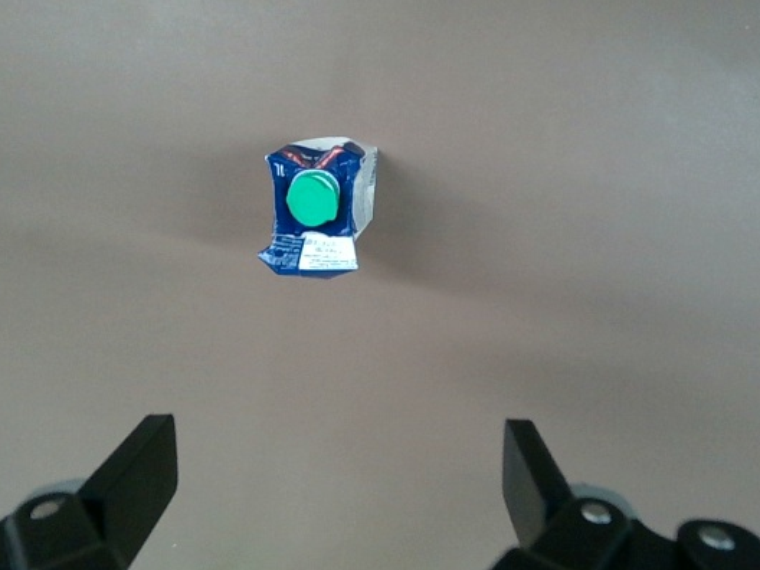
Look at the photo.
how far left right up down to get on the milk at (317, 210)
Report lengths in inches. A rough figure will do. Left: 1 inch, up: 2 inches
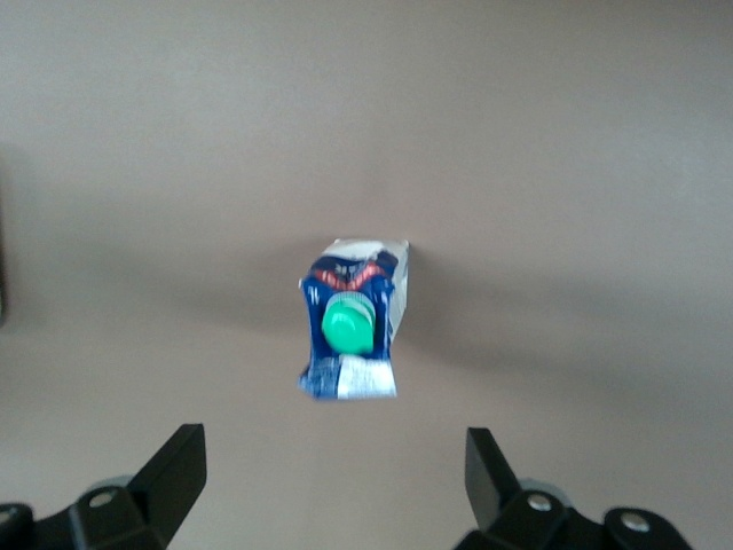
how far left right up down to get on the milk at (353, 321)
Report lengths in inches. A rough figure will do. Right: 0 inches, up: 1 inch
